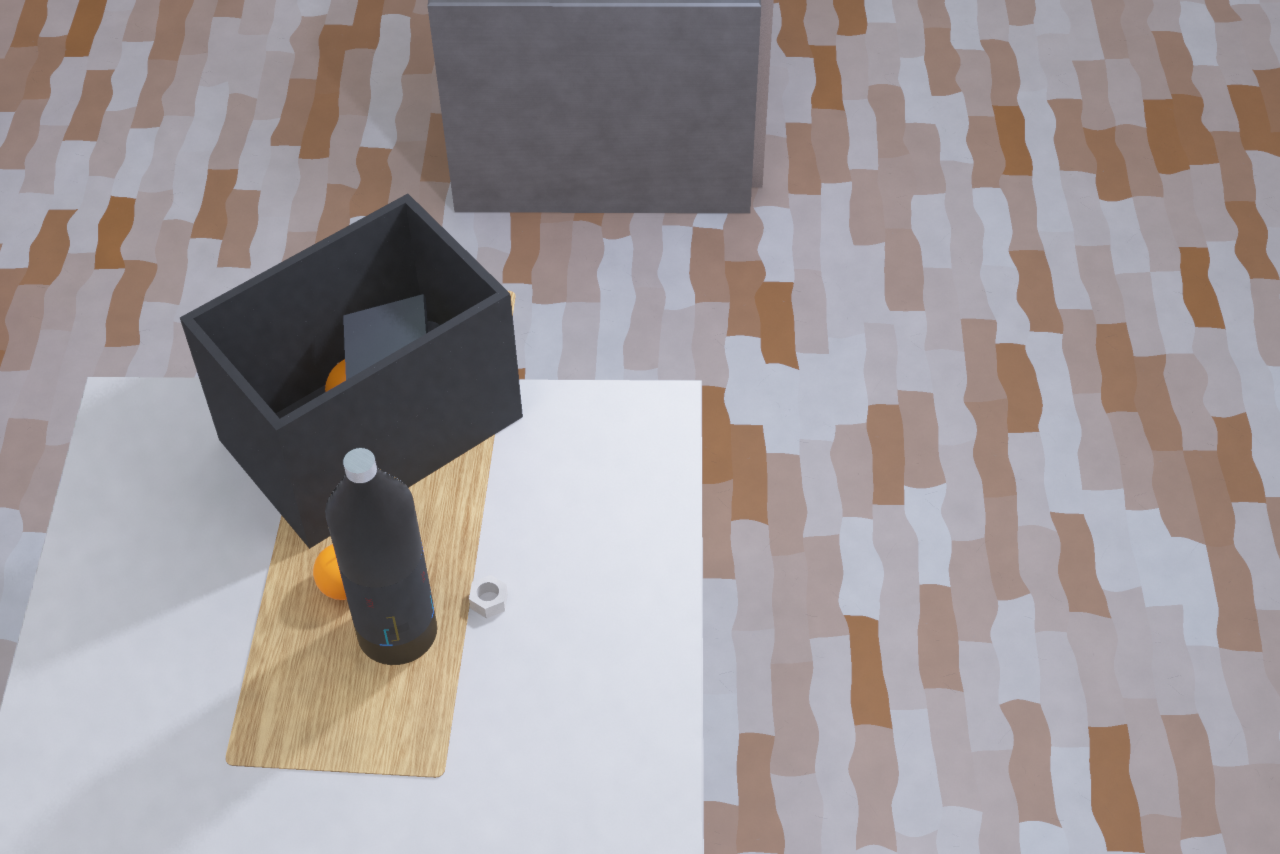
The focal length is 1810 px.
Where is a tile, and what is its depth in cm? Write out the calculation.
Pixel: (382, 332)
Edge pixels: (345, 347), (427, 325)
Apparent span = √((427 − 345)² + (347 − 325)²) = 85 px
True span ≈ 9.9 cm
Distance from the camera = focal length × true span / apparent span = 1810 × 9.9 / 85 = 210.8 cm
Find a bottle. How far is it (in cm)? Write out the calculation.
Pixel: (381, 561)
Edge pixels: (338, 566), (421, 545)
Apparent span = √((421 − 338)² + (566 − 545)²) = 86 px
True span ≈ 8.6 cm
Distance from the camera = focal length × true span / apparent span = 1810 × 8.6 / 86 = 181.0 cm
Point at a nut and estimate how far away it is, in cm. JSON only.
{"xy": [486, 587], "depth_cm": 199.9}
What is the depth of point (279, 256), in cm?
331.3
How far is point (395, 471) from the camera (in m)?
2.05
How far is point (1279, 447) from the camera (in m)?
3.02
